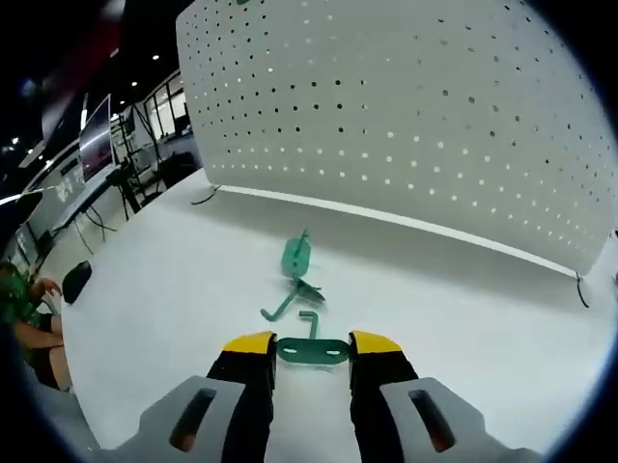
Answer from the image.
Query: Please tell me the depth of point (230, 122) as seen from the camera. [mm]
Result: approximately 240 mm
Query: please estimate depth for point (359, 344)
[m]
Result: approximately 0.085 m
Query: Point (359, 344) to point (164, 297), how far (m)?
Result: approximately 0.198 m
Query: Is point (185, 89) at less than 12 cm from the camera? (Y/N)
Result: N
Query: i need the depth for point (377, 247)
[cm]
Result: approximately 20.0 cm
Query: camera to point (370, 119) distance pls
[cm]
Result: approximately 16.7 cm
